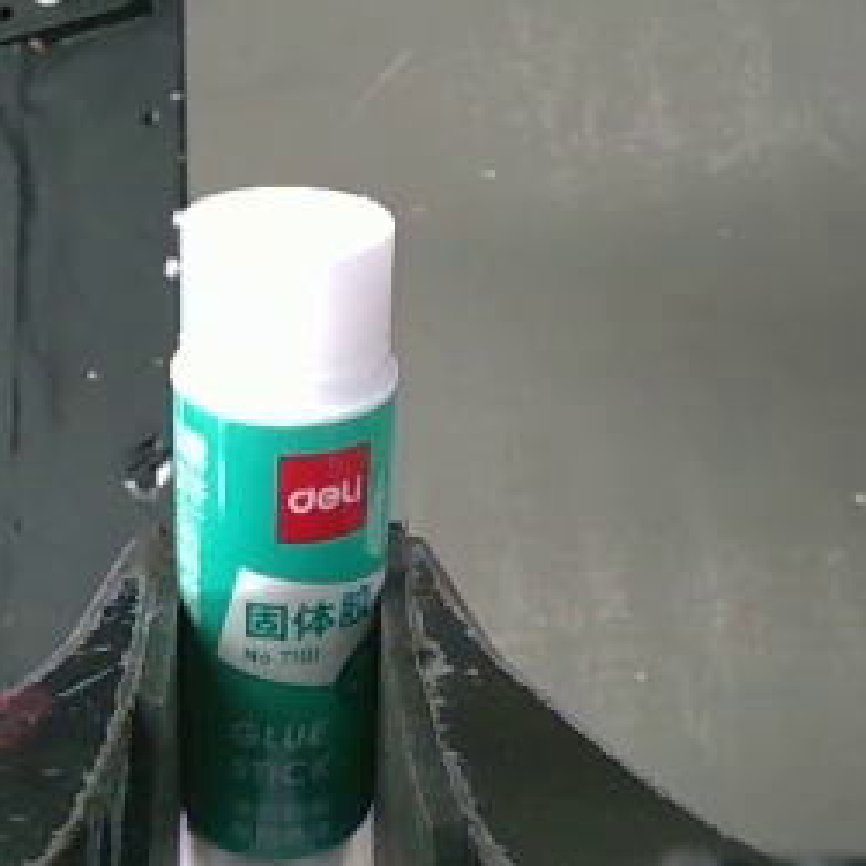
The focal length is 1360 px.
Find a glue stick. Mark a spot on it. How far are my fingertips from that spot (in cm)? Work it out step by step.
Where the fingertips would meet: pixel (294, 573), depth ≈ 14.9 cm
Glue stick: pixel (285, 375), depth ≈ 10.8 cm
Ahead = object depth − fingertip depth = 10.8 − 14.9 = -4.1 cm
Right of the fingertips ≈ 0.0 cm
Down from the fingertips ≈ -2.1 cm
Straight-line distance = √(ahead² + right² + down²) = √((-4.1)² + 0.0² + (-2.1)²) = 4.6 cm
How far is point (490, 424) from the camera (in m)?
0.391
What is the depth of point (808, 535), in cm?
35.1
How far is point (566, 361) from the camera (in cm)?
38.7
